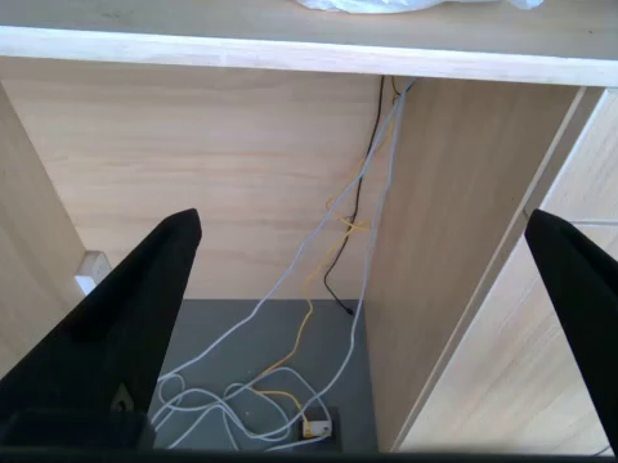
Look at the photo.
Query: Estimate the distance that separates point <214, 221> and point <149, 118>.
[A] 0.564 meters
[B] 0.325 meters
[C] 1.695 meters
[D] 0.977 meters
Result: B
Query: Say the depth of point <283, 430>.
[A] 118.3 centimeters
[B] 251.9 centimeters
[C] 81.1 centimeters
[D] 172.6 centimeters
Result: A
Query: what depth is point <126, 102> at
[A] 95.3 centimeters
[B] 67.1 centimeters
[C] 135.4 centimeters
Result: A
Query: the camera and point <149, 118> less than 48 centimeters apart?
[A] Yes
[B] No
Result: B
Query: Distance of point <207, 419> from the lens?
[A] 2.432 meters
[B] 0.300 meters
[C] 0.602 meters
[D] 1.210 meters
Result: D
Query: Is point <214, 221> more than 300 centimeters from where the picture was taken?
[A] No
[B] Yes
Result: A
